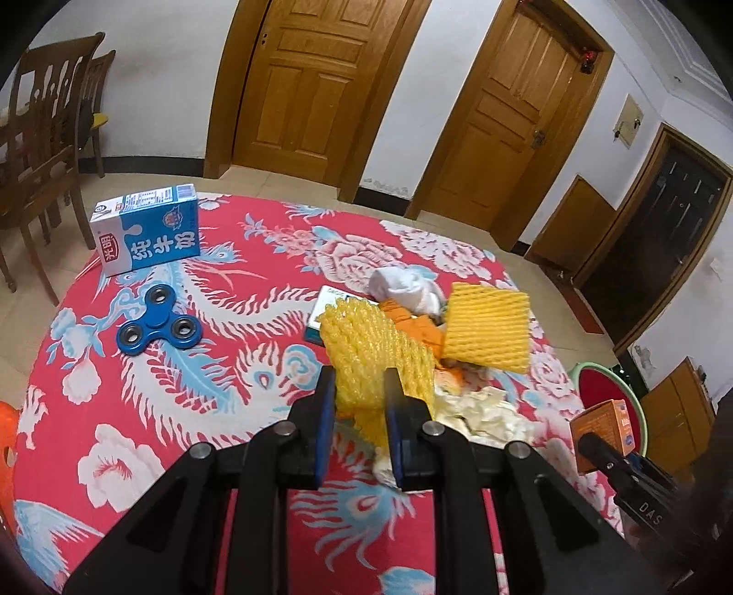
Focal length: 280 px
closer one? the surface at (x=180, y=161) / the red floral tablecloth located at (x=193, y=330) Answer: red floral tablecloth located at (x=193, y=330)
closer one? the surface at (x=273, y=297) / the surface at (x=537, y=237) Answer: surface at (x=273, y=297)
closer one? the surface at (x=393, y=301) / the surface at (x=570, y=393) Answer: surface at (x=393, y=301)
